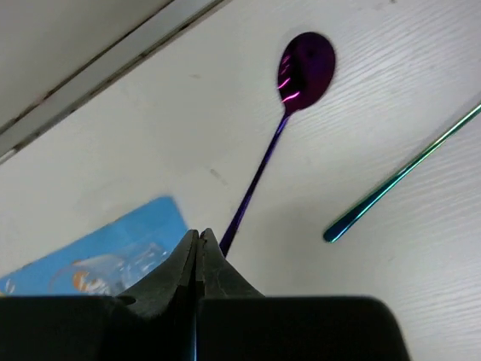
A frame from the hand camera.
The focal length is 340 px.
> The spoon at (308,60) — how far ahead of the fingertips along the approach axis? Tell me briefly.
About 149 mm, forward only.
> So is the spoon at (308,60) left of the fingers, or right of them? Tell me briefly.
Right, I think.
